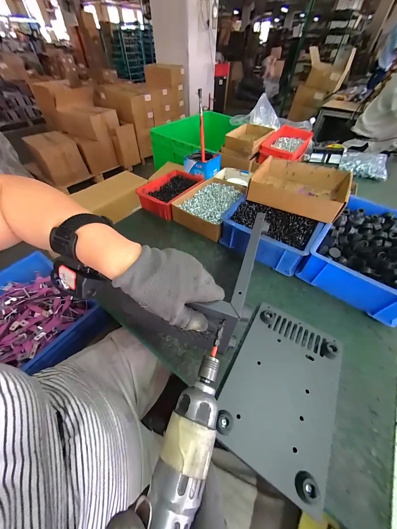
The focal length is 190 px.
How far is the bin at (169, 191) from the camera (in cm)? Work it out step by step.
Opposite edges: (136, 191), (203, 178)
Real span ≈ 22.1 cm
Apparent span = √((203 − 136)² + (191 − 178)²) = 68 px
Distance = focal length × real span ÷ apparent span = 190 × 22.1 ÷ 68 = 61.8 cm
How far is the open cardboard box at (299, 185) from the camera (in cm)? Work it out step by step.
Opposite edges: (250, 177), (348, 201)
Real span ≈ 26.9 cm
Apparent span = √((348 − 250)² + (201 − 177)²) = 101 px
Distance = focal length × real span ÷ apparent span = 190 × 26.9 ÷ 101 = 50.6 cm
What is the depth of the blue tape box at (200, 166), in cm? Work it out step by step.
Opposite edges: (183, 165), (220, 165)
Real span ≈ 12.6 cm
Apparent span = 220 − 183 = 37 px
Distance = focal length × real span ÷ apparent span = 190 × 12.6 ÷ 37 = 64.7 cm
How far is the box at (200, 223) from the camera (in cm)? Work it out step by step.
Opposite edges: (223, 179), (193, 231)
Real span ≈ 17.9 cm
Apparent span = √((223 − 193)² + (231 − 179)²) = 60 px
Distance = focal length × real span ÷ apparent span = 190 × 17.9 ÷ 60 = 56.7 cm
